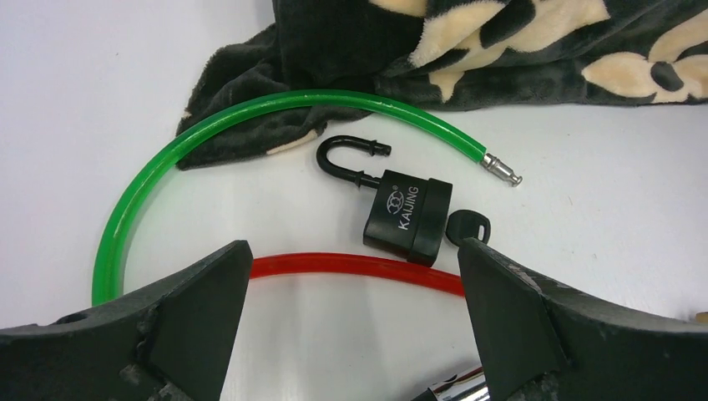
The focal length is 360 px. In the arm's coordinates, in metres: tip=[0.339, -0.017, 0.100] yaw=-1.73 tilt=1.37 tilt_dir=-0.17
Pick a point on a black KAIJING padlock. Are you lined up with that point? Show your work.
Black KAIJING padlock: pixel (407, 216)
Spot straight below the gripper: (351, 297)
Error right in the picture: about 0.033 m
Error up in the picture: about 0.044 m
Picture right, in the arm's axes = (cos(yaw), sin(yaw)) = (cos(-1.73), sin(-1.73)) = (-0.159, -0.987)
Picture up, in the arm's axes = (-sin(yaw), cos(yaw)) = (0.987, -0.159)
Move = error right * picture right + error up * picture up = 0.033 * (-0.159, -0.987) + 0.044 * (0.987, -0.159) = (0.038, -0.040) m
New position = tip + move = (0.339, -0.017) + (0.038, -0.040) = (0.377, -0.057) m
Distance to move = sqrt(0.038^2 + (-0.040)^2) = 0.055 m
Lined up (within 0.02 m)? 0.055 >= 0.02, so no
